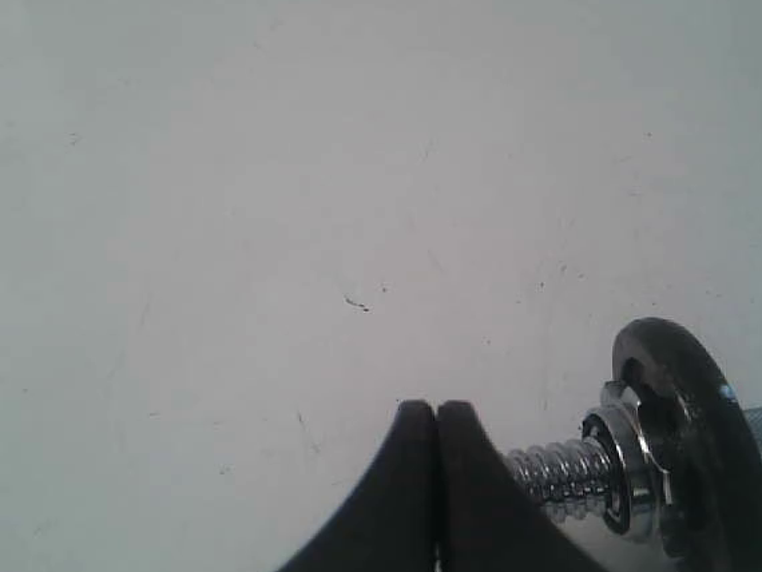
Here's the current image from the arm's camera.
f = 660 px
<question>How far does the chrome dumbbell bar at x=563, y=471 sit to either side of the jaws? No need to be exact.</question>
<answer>4 cm to the right</answer>
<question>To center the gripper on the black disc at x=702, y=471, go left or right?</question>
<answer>right</answer>
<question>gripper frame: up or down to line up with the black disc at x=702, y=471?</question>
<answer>down</answer>
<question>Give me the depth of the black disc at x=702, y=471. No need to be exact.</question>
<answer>17 cm</answer>
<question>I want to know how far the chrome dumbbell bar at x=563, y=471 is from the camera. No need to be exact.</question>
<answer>20 cm</answer>
